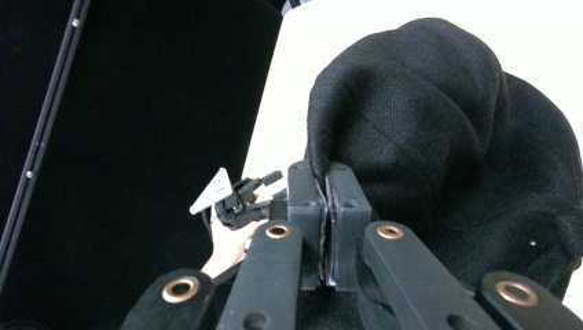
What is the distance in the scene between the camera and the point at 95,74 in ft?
3.55

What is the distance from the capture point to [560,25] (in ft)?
1.16

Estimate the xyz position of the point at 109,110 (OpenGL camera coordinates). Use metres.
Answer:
(-0.690, 0.205, -1.128)

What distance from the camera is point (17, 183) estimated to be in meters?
0.96

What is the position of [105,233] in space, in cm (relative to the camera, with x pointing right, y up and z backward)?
(-73.6, -27.1, -117.6)

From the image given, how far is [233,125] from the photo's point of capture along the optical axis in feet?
4.94

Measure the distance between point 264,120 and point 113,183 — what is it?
0.78 meters

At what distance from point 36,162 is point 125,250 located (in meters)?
0.47

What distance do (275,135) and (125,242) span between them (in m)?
0.93

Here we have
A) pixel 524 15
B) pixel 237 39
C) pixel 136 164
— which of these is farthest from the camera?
pixel 237 39

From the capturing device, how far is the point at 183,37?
4.216ft

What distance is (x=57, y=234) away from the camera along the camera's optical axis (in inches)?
41.95

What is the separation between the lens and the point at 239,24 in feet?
4.82

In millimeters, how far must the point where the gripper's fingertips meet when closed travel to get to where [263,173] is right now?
594

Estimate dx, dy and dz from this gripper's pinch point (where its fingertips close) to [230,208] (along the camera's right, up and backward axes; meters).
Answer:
(-0.110, -0.066, -0.388)

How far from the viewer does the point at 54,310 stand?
3.588ft

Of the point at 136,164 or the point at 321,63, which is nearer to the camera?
the point at 321,63

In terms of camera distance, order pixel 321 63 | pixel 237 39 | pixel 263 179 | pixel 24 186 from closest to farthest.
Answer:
pixel 263 179 < pixel 321 63 < pixel 24 186 < pixel 237 39

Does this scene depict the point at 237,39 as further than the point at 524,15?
Yes

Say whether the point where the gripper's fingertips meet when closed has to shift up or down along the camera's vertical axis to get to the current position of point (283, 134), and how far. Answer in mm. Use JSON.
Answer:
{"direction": "up", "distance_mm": 76}

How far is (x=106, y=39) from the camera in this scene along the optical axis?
3.581ft

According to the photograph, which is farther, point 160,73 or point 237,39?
point 237,39

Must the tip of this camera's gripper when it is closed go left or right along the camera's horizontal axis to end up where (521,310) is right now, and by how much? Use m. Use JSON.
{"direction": "right", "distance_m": 0.030}

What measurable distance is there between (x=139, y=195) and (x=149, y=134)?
262 millimetres

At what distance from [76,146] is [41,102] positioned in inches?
6.85

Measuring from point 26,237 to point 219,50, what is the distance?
1044 mm

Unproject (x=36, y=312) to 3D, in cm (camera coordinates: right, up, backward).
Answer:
(-90.4, -52.7, -105.7)
